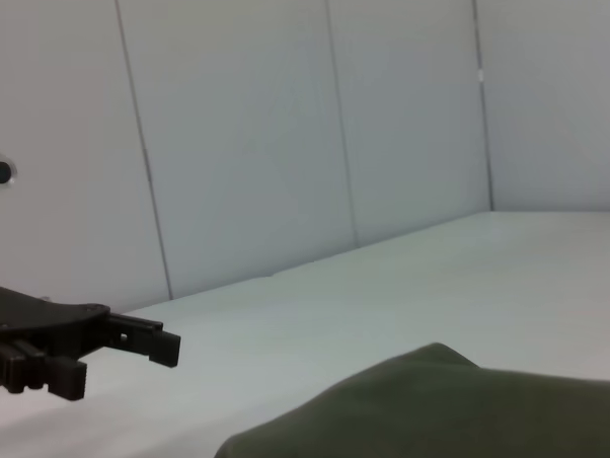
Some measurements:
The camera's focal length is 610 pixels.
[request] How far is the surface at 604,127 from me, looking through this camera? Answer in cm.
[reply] 115.9 cm
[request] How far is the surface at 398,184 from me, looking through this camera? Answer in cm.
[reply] 125.6 cm
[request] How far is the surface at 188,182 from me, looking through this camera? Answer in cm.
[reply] 98.9 cm
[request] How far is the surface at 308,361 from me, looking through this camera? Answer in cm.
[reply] 59.8 cm
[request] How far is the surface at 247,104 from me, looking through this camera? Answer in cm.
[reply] 104.8 cm
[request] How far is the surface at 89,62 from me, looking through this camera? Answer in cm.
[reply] 89.5 cm
